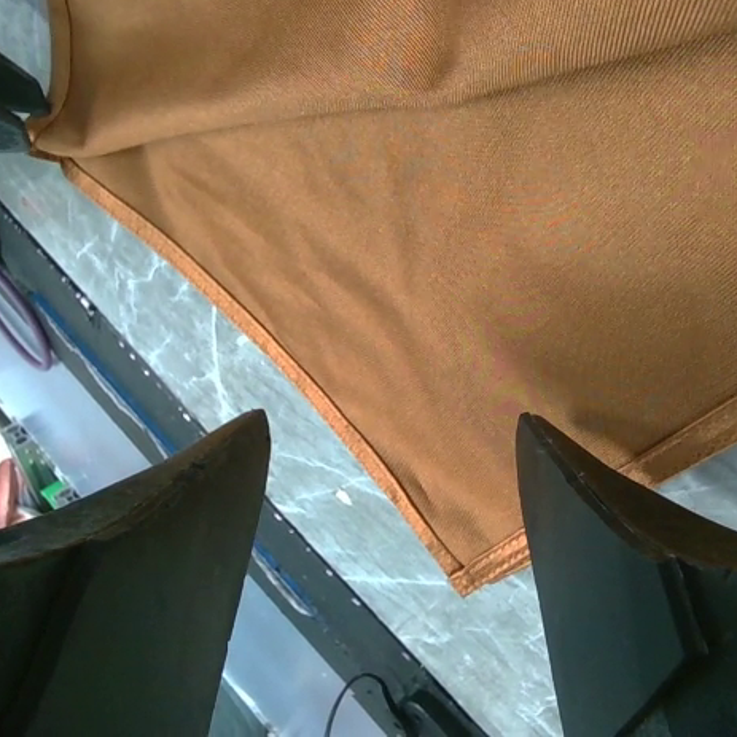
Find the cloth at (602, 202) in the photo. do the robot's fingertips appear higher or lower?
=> The robot's fingertips are lower in the photo.
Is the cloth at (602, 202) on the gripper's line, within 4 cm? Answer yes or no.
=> No.
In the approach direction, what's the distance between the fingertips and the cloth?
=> In the gripper's forward direction, the gap from the tips to the cloth measures 2.2 cm.
